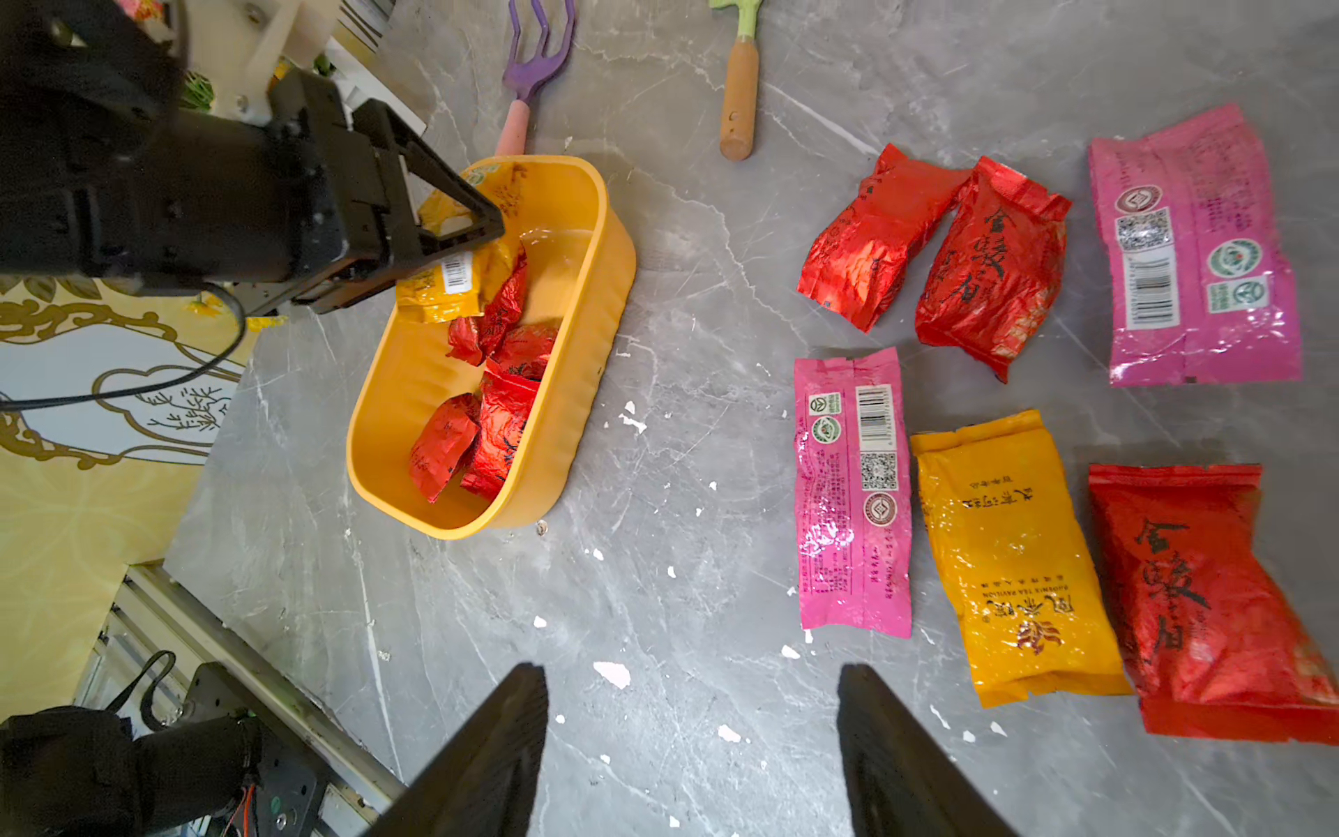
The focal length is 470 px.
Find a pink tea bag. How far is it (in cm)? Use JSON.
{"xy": [853, 489], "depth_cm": 22.8}
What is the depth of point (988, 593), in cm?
20.1
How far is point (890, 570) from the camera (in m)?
0.225
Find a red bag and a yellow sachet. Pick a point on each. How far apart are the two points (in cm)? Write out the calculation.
Red bag: at (992, 289), depth ≈ 22.8 cm
Yellow sachet: at (1006, 536), depth ≈ 20.1 cm
Gap in the image plane ≈ 10.6 cm
Depth gap = 22.8 − 20.1 = 2.7 cm
Distance = √(gap in the image plane² + depth gap²) = √(10.6² + 2.7²) = 10.9 cm
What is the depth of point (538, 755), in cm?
9.3
